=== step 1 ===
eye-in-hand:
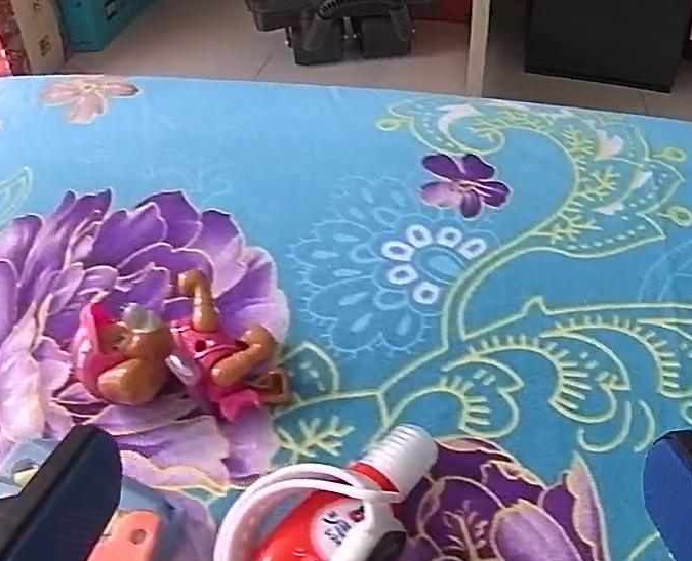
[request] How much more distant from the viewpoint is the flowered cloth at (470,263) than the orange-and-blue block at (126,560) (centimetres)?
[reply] 9.6
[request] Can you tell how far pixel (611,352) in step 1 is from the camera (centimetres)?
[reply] 23.7
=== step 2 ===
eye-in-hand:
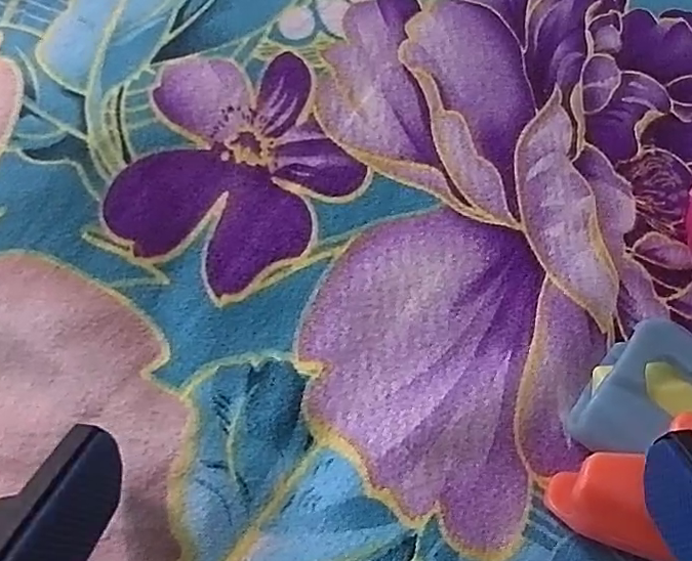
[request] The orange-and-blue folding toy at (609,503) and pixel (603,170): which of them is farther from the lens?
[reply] pixel (603,170)
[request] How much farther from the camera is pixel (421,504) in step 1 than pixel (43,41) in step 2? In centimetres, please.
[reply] 3.5
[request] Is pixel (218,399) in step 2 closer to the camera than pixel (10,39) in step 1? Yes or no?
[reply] yes
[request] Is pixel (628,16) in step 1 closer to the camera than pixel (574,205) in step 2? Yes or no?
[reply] no
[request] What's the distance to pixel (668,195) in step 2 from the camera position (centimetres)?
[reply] 16.9
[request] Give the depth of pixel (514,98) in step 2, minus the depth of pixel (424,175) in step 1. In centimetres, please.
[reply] -13.1
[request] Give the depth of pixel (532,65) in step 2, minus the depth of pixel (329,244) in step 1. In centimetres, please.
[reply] -10.0
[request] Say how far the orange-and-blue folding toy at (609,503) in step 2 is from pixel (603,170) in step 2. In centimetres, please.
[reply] 9.9
